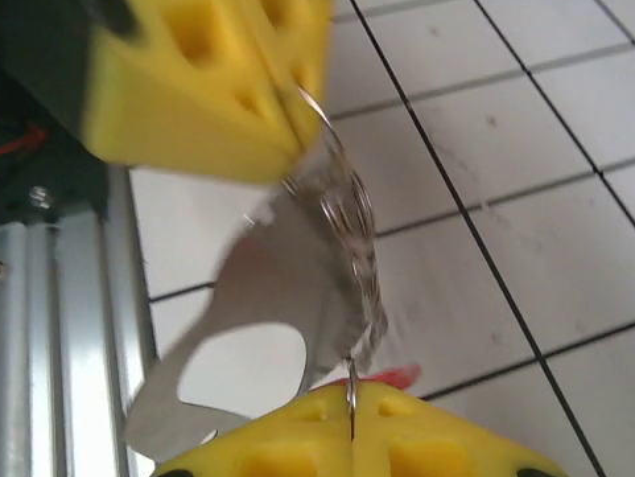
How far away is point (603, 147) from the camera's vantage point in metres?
0.350

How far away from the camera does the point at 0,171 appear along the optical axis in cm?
34.2

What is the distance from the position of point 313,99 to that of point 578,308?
10.05 inches

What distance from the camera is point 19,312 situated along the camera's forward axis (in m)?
0.304

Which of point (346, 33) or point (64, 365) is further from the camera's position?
point (346, 33)

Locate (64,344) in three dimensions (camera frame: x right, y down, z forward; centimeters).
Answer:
(-14.0, 5.8, 29.5)

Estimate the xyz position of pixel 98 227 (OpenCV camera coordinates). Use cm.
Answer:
(-13.6, -0.7, 33.0)

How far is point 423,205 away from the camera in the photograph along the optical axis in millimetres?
331

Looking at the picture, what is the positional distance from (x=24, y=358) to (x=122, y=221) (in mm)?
94

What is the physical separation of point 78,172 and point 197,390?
0.165m

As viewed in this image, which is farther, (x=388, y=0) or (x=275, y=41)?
(x=388, y=0)

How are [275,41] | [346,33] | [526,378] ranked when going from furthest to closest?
[346,33]
[526,378]
[275,41]

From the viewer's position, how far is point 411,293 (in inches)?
11.90

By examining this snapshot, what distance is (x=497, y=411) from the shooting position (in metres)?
0.269

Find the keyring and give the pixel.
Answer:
(342, 206)

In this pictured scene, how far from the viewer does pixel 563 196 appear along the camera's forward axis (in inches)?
13.05

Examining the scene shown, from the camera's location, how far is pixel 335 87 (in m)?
0.382

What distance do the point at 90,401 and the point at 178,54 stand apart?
246 mm
